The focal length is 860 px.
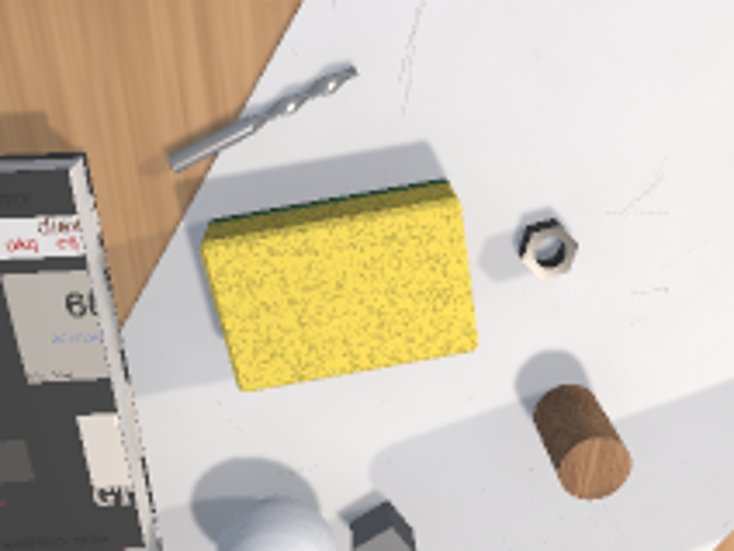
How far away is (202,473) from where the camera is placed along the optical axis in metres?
0.368

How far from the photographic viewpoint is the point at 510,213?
13.19 inches

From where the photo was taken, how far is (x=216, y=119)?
0.320m

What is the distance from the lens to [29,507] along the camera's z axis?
1.113ft

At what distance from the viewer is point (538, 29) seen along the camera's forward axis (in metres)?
0.313

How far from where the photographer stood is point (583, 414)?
1.107ft

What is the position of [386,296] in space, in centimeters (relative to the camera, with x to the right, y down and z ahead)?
(0.7, 0.9, 31.2)

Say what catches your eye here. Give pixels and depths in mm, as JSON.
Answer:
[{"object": "nut", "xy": [559, 258], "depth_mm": 337}, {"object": "cylinder", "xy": [579, 441], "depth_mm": 321}, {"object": "sponge", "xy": [341, 285], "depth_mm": 309}, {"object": "cube", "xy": [382, 538], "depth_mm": 360}]

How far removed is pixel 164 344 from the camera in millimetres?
347

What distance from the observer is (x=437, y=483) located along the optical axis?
0.376 meters

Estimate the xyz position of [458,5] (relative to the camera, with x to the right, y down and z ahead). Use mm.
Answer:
(32, -91, 309)
